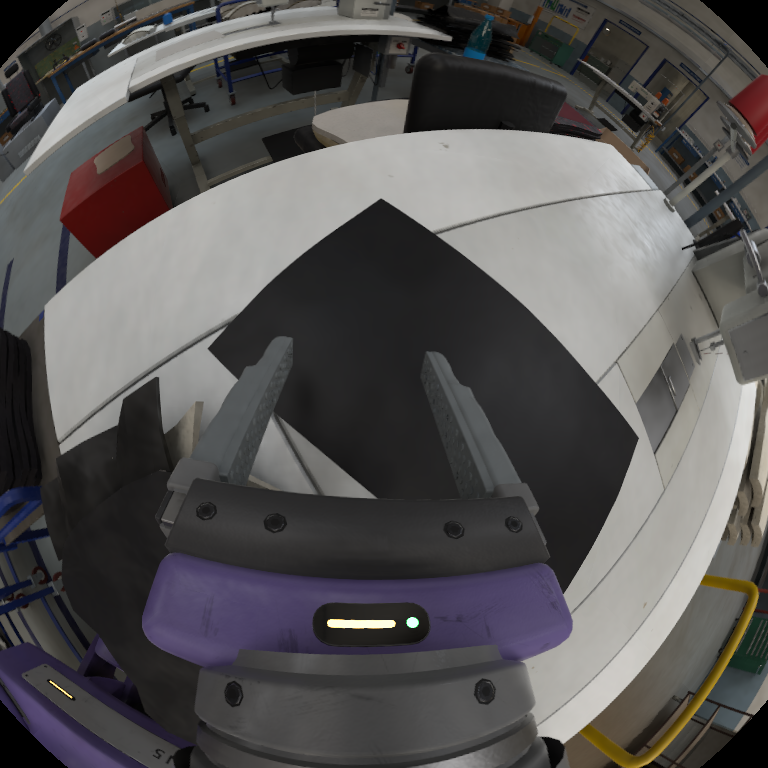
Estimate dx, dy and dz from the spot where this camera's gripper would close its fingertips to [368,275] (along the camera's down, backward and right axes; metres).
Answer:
(-0.069, -0.054, 0.002)

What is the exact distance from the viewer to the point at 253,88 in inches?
51.92

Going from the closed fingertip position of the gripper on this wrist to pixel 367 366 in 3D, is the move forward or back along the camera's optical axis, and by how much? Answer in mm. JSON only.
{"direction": "forward", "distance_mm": 38}

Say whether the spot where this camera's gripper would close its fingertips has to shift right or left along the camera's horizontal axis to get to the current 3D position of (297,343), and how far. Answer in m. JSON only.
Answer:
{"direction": "left", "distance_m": 0.046}

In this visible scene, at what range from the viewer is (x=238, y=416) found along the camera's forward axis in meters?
0.093

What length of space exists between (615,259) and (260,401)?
438 millimetres

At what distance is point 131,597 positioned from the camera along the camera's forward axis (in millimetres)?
97

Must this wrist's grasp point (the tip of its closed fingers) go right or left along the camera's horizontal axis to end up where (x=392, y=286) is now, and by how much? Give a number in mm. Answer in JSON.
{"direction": "right", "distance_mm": 21}

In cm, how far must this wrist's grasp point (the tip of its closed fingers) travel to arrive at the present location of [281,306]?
8.2

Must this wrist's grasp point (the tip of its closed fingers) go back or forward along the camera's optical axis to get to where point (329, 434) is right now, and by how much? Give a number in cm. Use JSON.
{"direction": "forward", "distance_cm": 2.4}

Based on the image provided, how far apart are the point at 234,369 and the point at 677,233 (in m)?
0.895

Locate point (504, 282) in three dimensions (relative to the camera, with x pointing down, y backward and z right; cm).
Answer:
(-9.1, -24.3, 10.8)

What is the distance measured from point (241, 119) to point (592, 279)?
5.127 feet

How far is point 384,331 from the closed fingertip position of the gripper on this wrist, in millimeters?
53

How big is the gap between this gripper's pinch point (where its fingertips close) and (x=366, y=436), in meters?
0.057

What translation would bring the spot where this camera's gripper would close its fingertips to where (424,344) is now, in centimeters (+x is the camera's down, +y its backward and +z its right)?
(-1.4, -4.9, 4.4)

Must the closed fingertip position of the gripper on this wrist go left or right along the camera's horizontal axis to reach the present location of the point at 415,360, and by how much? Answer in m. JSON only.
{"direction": "right", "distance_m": 0.037}

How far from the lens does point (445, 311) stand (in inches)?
8.84

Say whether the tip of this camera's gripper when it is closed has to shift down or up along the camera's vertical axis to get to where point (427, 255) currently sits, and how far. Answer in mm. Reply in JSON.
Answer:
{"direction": "up", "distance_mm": 93}

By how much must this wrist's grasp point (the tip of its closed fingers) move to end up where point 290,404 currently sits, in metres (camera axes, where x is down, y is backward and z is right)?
(0.029, -0.024, -0.048)
